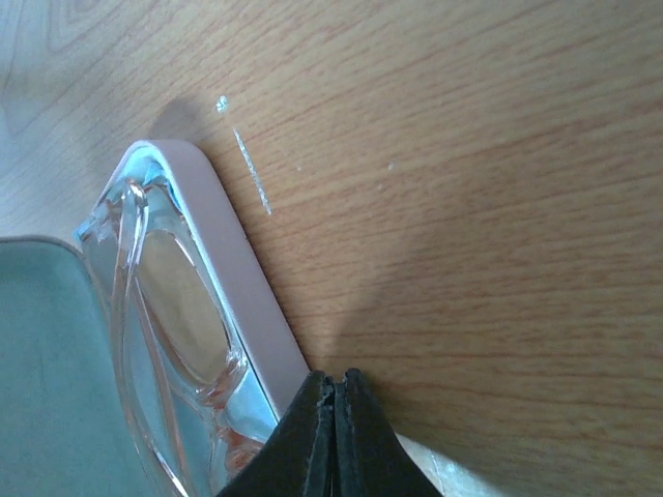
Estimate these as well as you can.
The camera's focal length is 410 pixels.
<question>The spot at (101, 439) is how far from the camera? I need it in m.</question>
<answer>About 0.128 meters from the camera.</answer>
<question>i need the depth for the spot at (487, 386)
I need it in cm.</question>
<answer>Its depth is about 7.4 centimeters.</answer>
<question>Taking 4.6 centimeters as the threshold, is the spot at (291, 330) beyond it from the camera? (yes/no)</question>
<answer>Yes.</answer>
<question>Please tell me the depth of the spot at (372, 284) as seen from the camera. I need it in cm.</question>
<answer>Somewhere near 8.6 centimeters.</answer>
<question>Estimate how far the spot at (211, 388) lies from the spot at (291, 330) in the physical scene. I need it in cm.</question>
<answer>Approximately 3.2 centimeters.</answer>
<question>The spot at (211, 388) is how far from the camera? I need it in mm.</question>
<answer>It's roughly 116 millimeters from the lens.</answer>
